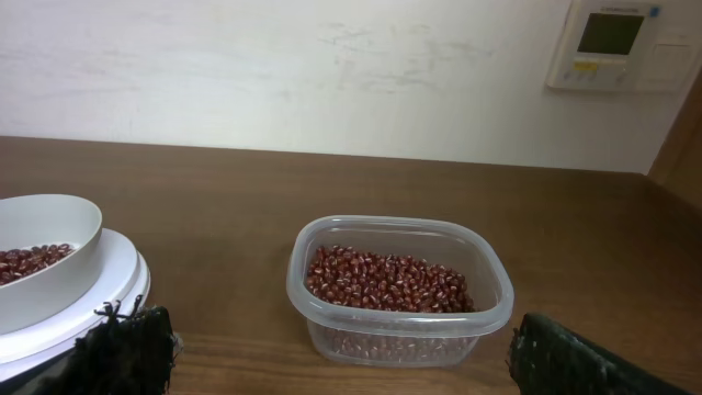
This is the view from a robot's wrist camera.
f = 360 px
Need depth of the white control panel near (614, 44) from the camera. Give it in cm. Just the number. 53.8
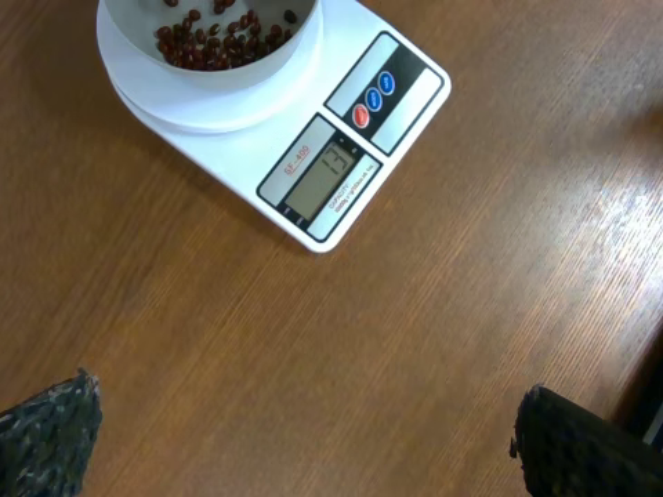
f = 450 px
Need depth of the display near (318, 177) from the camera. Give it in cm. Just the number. 29.2
